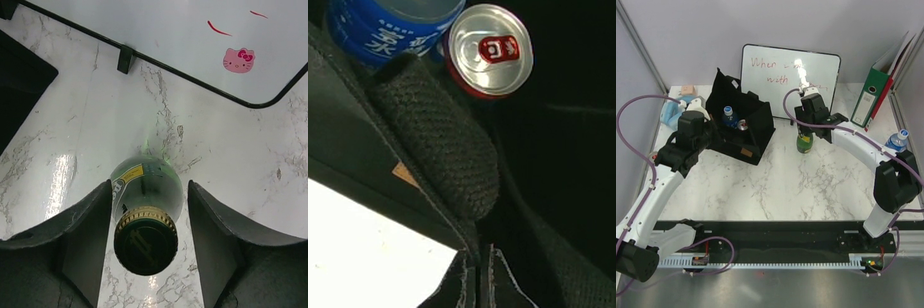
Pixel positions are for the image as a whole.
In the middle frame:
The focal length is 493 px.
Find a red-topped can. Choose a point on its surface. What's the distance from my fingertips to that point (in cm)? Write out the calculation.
Where the fingertips would meet: pixel (478, 262), depth ≈ 14.9 cm
Red-topped can: pixel (491, 49), depth ≈ 27.7 cm
Forward = object depth - fingertip depth = 27.7 - 14.9 = 12.8 cm
Right of the fingertips ≈ 0.6 cm
Down from the fingertips ≈ -10.4 cm
Total distance = sqrt(forward^2 + right^2 + down^2) = sqrt(12.8^2 + 0.6^2 + (-10.4)^2) = 16.5 cm
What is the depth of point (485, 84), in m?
0.28
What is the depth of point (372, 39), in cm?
25.7
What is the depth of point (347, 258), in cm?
36.8
